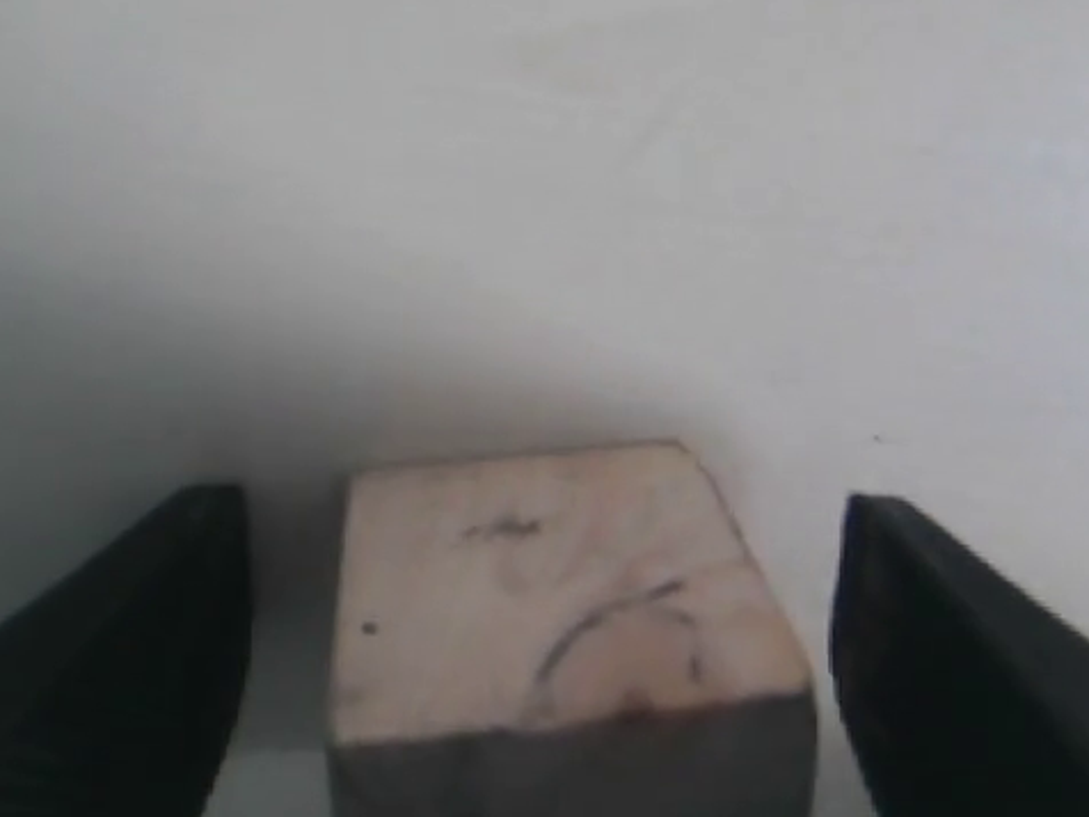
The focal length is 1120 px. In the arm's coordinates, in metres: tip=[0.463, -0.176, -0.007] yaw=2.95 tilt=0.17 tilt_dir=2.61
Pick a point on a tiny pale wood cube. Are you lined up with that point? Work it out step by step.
Tiny pale wood cube: pixel (573, 689)
Going straight down, the gripper lands at: (559, 574)
Gap right in the picture ≈ -0.003 m
Gap up in the picture ≈ 0.011 m, after correcting for the viewing angle (in raw pixels, the point is below the landing spot)
Picture right, in the arm's axes = (cos(yaw), sin(yaw)) = (cos(2.95), sin(2.95)) = (-0.982, 0.190)
Picture up, in the arm's axes = (-sin(yaw), cos(yaw)) = (-0.190, -0.982)
Move = gap right · picture right + gap up · picture up = -0.003 · (-0.982, 0.190) + 0.011 · (-0.190, -0.982) = (0.001, -0.011) m
New position = tip + move = (0.463, -0.176) + (0.001, -0.011) = (0.464, -0.187) m
Distance to move = √(0.001² + (-0.011)²) = 0.011 m
Lined up (within 0.02 m)? 0.011 < 0.02, so yes
